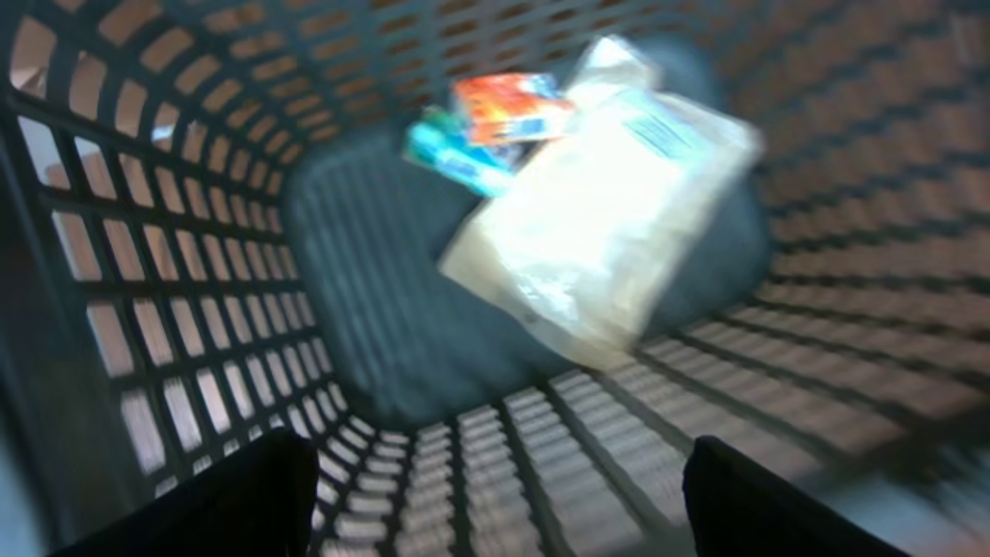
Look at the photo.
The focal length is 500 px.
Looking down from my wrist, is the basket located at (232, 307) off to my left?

yes

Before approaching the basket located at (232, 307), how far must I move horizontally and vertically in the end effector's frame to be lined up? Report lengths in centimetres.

14.0 cm left, 5.8 cm down

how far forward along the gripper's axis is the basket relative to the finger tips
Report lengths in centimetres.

about 16.2 cm

